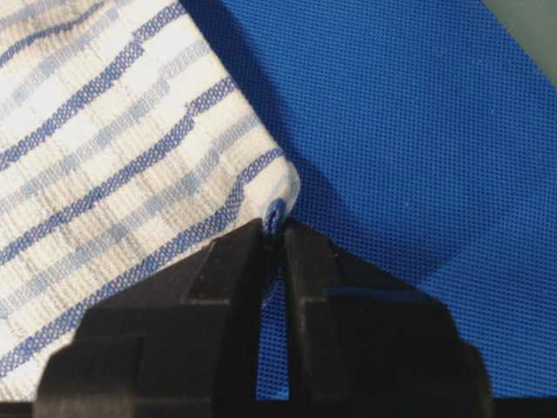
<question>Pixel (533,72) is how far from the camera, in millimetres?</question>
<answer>About 177 millimetres.</answer>
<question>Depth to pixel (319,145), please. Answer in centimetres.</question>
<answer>About 17 centimetres.</answer>
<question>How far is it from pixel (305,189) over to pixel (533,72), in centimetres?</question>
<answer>About 8 centimetres.</answer>
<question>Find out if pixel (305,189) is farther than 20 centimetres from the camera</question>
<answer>Nope.</answer>
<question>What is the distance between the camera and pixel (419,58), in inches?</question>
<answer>About 7 inches.</answer>
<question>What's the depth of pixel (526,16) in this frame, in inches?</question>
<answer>About 7 inches.</answer>
